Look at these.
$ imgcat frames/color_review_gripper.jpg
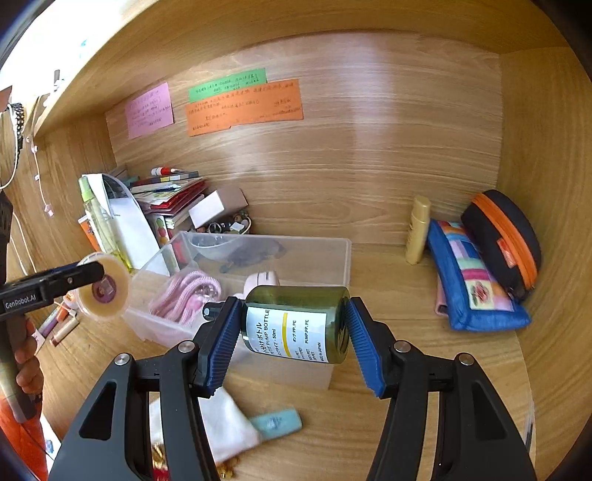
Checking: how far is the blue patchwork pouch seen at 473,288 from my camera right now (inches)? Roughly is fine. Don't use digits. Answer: Seven inches
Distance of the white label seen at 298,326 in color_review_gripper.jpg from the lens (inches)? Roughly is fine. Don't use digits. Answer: Four inches
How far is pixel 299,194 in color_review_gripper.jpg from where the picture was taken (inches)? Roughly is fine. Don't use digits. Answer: Fourteen inches
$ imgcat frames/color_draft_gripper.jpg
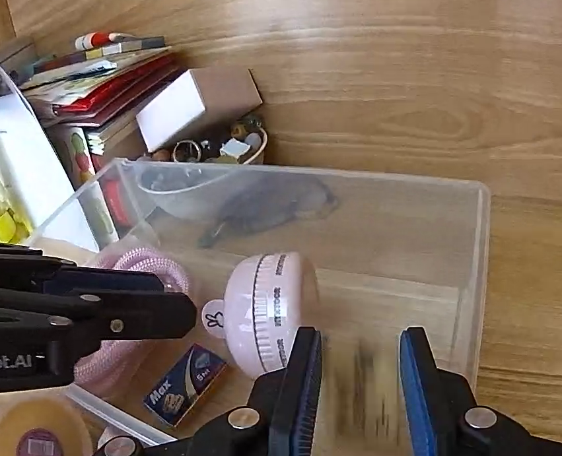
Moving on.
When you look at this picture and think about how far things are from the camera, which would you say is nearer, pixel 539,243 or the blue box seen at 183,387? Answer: The blue box seen at 183,387
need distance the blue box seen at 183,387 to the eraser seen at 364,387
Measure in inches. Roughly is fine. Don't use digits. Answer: Four inches
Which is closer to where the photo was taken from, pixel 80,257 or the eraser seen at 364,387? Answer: The eraser seen at 364,387
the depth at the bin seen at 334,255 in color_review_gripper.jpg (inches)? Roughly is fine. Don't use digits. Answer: Eleven inches
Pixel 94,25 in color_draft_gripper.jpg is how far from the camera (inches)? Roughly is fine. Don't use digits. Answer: Fourteen inches
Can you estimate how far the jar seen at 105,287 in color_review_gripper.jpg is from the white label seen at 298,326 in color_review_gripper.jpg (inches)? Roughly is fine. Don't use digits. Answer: Eight inches
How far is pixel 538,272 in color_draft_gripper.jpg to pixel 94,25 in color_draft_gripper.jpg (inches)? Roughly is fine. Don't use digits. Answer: Eighteen inches
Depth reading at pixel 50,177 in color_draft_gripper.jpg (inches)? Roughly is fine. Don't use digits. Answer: Twelve inches
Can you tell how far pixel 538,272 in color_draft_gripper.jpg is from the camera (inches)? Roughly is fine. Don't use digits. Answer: Nine inches
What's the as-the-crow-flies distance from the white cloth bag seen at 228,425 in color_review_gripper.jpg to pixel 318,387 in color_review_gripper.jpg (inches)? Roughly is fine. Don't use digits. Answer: Four inches
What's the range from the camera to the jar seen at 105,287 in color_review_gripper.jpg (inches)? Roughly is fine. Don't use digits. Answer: Six inches
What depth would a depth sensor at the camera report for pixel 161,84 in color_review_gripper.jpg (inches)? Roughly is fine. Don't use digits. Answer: Eleven inches
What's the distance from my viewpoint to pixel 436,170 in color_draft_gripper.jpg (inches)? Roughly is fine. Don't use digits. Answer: Twelve inches
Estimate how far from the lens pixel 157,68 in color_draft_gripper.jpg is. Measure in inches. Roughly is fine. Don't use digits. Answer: Twelve inches
